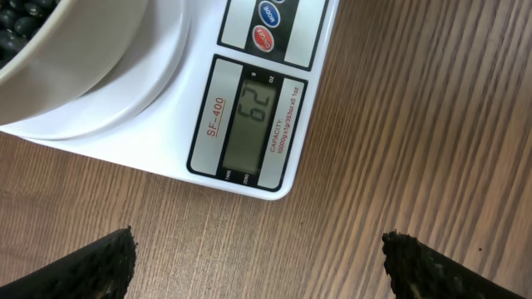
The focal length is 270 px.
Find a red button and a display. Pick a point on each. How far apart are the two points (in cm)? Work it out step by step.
Red button: at (263, 37), depth: about 15.2 cm
Display: at (250, 128), depth: about 15.4 cm
Offset in the image plane: about 5.2 cm
Depth offset = 15.4 - 15.2 = 0.2 cm
Distance = sqrt(offset in the image plane^2 + depth offset^2) = sqrt(5.2^2 + 0.2^2) = 5.2 cm
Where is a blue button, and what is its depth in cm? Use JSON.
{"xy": [268, 12], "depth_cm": 15.2}
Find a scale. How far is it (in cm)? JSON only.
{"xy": [193, 115], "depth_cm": 15.0}
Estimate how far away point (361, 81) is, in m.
0.171
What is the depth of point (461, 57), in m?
0.171
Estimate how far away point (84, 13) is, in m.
0.075
